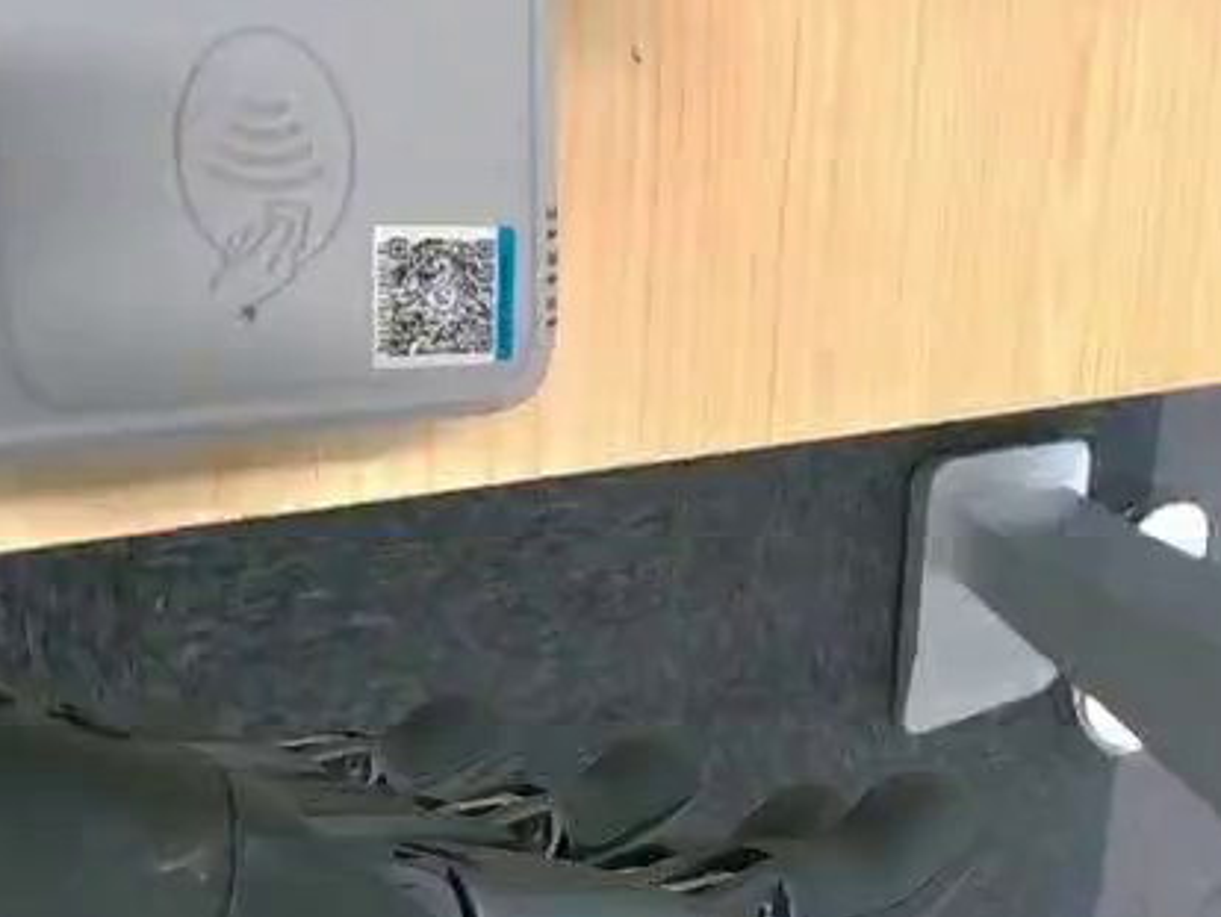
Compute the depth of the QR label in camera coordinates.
I'd say 202mm.
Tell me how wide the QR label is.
It measures about 20mm.
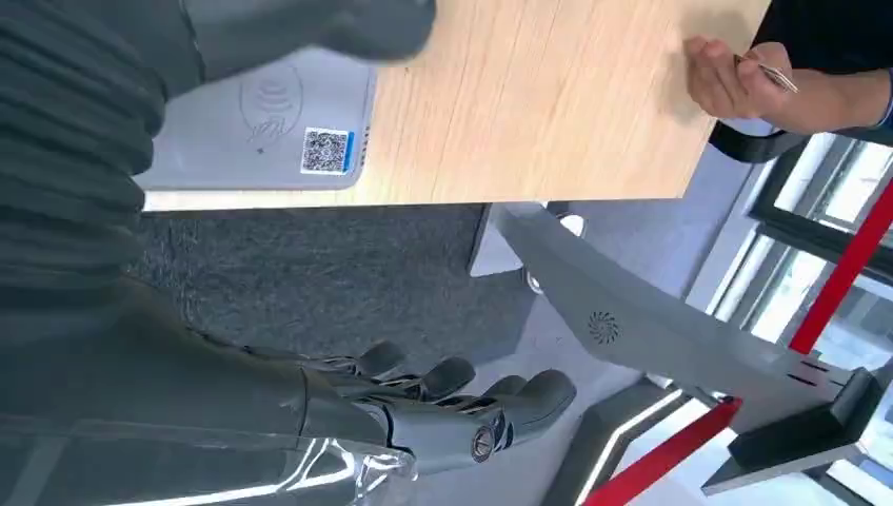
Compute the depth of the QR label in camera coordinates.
I'd say 216mm.
